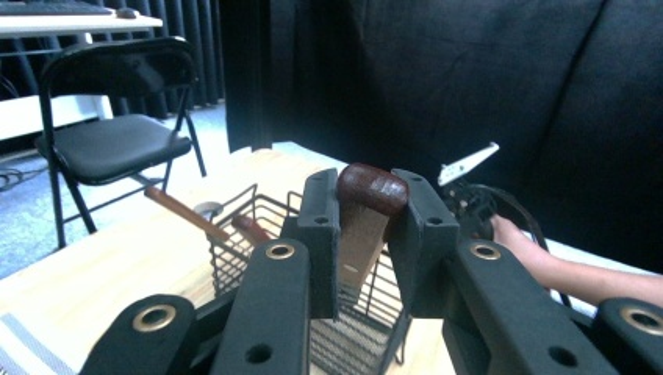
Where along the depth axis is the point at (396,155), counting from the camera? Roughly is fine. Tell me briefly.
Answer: The point at (396,155) sits about 158 centimetres away.
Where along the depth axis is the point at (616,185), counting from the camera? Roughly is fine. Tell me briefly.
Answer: The point at (616,185) sits about 111 centimetres away.
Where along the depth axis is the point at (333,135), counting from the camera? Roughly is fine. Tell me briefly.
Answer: The point at (333,135) sits about 175 centimetres away.
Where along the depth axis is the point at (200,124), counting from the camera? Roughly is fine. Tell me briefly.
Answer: The point at (200,124) sits about 246 centimetres away.
